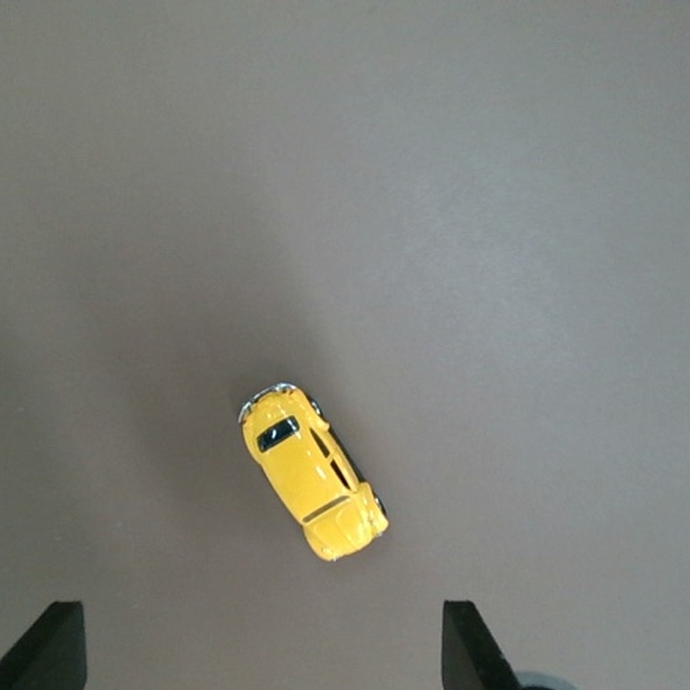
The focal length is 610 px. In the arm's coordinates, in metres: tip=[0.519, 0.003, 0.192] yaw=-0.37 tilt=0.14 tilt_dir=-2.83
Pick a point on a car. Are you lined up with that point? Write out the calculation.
Car: pixel (314, 472)
Going straight down, the gripper lands at: (318, 441)
Error right in the picture ≈ -0.002 m
Error up in the picture ≈ -0.016 m
Picture right, in the arm's axes = (cos(yaw), sin(yaw)) = (cos(-0.37), sin(-0.37)) = (0.932, -0.362)
Picture up, in the arm's axes = (-sin(yaw), cos(yaw)) = (0.362, 0.932)
Move = error right × picture right + error up × picture up = -0.002 × (0.932, -0.362) + (-0.016) × (0.362, 0.932) = (-0.008, -0.014) m
New position = tip + move = (0.519, 0.003) + (-0.008, -0.014) = (0.511, -0.011) m
Distance to move = √((-0.008)² + (-0.014)²) = 0.016 m
Lined up (within 0.02 m)? 0.016 < 0.02, so yes
